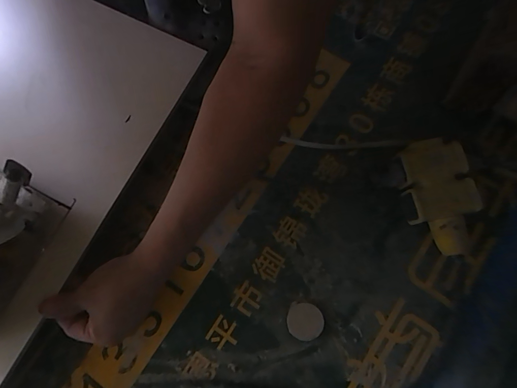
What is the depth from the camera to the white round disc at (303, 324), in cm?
36.1
